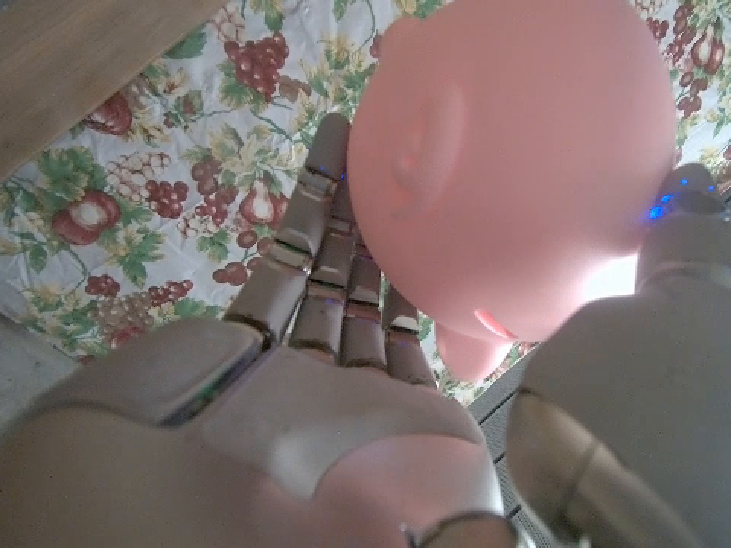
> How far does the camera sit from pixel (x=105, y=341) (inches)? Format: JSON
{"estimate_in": 26.4}
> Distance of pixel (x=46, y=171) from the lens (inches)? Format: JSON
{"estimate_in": 22.8}
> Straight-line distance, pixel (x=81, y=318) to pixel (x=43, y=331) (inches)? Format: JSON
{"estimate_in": 2.2}
